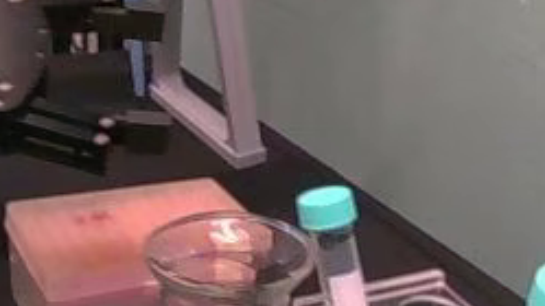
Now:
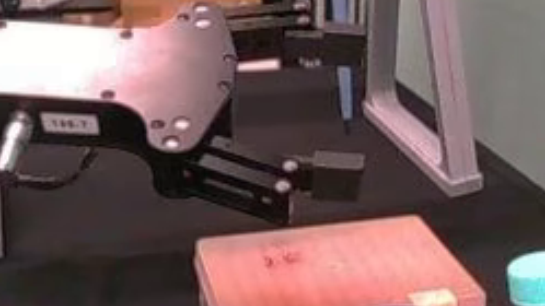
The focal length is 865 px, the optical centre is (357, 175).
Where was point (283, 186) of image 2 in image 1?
[102, 140]
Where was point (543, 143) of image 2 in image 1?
[317, 129]
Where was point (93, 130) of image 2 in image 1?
out of view
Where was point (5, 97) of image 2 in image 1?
out of view
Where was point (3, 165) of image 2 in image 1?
out of view
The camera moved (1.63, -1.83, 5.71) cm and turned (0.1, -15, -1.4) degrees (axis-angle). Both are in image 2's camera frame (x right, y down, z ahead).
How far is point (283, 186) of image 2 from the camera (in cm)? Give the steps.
Match in image 1: (102, 140)
Lens distortion: small
Corrected for the turn = (102, 140) rotated by (-0.1, 15, 1.4) degrees = (336, 140)
Shift in x = 336 − 283 = 53 px
Pixels from centre = 336 − 357 = -21 px
Depth = (focal length × move right − pixels from centre × move ahead) ÷ shift = (865 × 1.63 − (-21) × 5.71) ÷ 53 = (1409.95 − (-119.91)) ÷ 53 = 1529.86 ÷ 53 = 28.9 cm
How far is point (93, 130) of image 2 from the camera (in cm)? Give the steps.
Match in image 1: out of view, so can't triangulate
Estimated depth ≈ 32.0 cm
